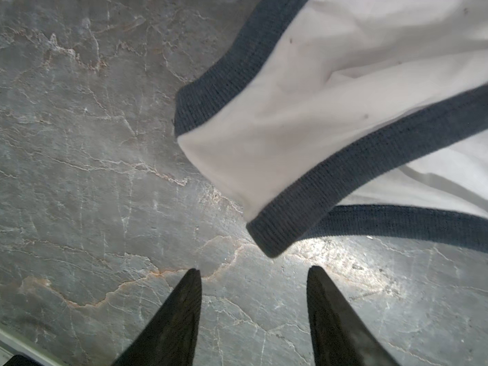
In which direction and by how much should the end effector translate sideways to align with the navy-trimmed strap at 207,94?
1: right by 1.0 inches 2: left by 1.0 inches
2
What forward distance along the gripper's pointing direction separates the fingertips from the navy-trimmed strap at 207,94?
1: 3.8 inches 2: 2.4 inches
2
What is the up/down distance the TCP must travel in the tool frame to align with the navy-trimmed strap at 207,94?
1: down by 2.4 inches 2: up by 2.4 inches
2
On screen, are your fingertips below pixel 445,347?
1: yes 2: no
2
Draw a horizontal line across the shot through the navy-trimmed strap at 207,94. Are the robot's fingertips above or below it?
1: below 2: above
1
